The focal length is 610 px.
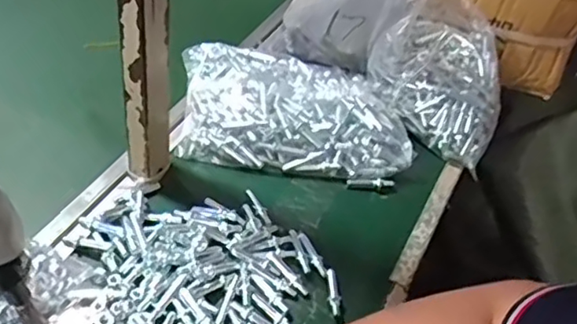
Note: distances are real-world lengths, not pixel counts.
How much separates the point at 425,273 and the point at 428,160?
1.825 feet

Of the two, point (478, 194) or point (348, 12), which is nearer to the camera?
point (348, 12)

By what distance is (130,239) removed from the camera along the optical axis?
560 millimetres

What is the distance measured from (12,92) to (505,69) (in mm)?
619

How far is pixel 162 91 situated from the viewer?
0.569m

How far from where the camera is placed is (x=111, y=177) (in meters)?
0.620

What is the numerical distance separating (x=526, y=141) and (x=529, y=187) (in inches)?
3.26

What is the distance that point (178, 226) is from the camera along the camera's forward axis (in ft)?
1.913

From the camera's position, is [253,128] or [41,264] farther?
[253,128]

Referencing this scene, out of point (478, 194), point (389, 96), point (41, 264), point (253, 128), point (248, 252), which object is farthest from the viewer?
point (478, 194)

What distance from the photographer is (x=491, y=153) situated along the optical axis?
108.7 centimetres

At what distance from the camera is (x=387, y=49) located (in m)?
0.700

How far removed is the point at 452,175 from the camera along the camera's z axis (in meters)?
0.703

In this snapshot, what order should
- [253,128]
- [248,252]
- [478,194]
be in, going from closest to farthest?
[248,252] < [253,128] < [478,194]

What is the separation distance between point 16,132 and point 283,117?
31.0 centimetres

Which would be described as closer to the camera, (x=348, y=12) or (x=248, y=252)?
(x=248, y=252)

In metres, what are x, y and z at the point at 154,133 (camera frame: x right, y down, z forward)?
(-0.131, -0.028, 0.592)

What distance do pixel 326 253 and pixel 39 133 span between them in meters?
0.366

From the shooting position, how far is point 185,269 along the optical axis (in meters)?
0.544

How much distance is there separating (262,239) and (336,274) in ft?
0.255

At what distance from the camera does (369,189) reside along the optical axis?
0.671 meters

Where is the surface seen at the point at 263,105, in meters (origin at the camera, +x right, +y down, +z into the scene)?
(-0.028, -0.063, 0.685)

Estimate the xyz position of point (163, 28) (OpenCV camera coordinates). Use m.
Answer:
(-0.106, -0.113, 0.518)
